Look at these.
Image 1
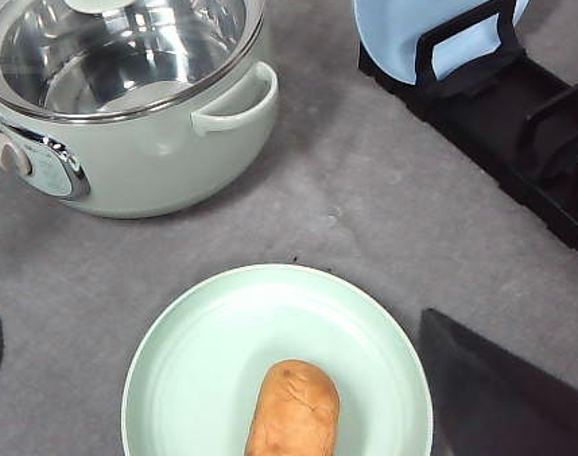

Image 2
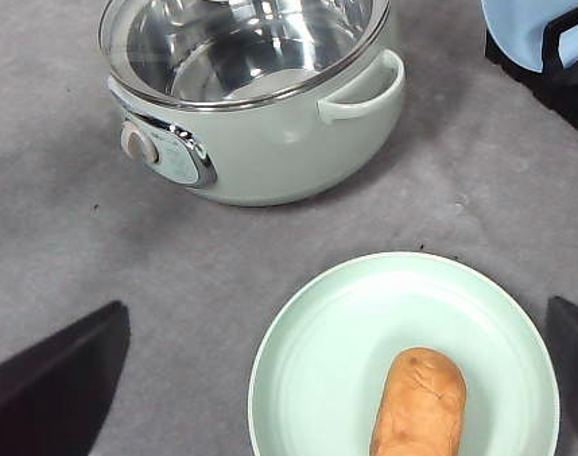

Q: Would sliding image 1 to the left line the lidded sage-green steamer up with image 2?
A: no
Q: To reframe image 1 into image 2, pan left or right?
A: left
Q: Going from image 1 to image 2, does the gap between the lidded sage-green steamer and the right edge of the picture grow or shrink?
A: shrink
